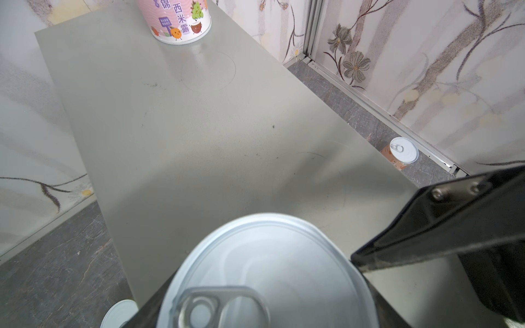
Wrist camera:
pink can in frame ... yep
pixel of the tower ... not visible
